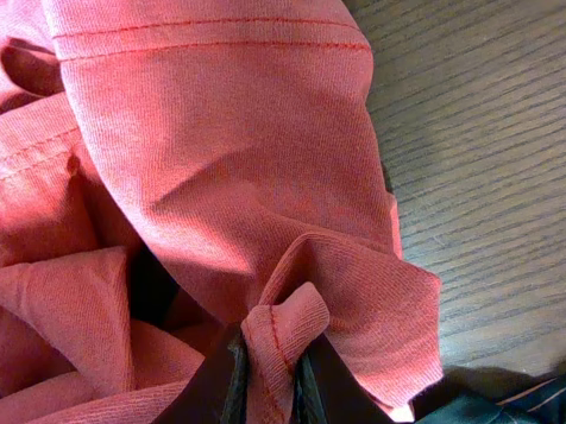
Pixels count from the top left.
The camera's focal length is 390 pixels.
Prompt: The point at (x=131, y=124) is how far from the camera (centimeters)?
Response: 11.3 centimeters

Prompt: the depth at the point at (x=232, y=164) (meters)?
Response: 0.120 meters

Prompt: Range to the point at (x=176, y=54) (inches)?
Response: 4.4 inches

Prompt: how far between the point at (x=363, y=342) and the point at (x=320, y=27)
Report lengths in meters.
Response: 0.092 meters

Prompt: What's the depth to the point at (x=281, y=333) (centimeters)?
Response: 8.0 centimeters

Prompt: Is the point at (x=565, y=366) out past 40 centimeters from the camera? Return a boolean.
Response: false

